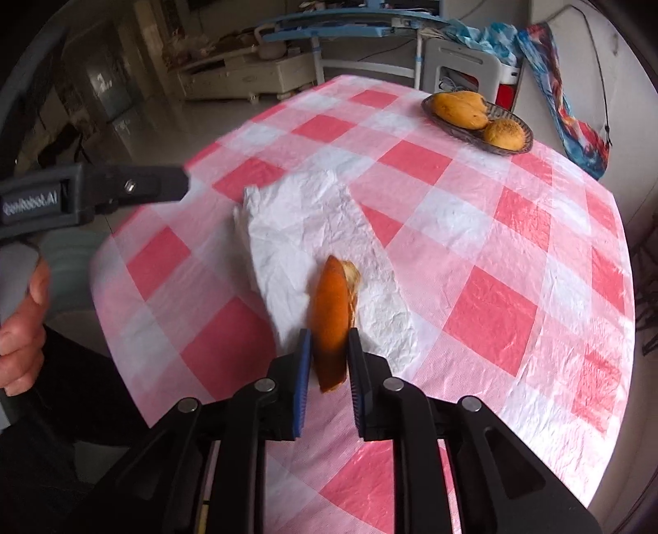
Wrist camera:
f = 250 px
Can the camera see the crumpled white paper napkin right now? (yes/no)
Yes
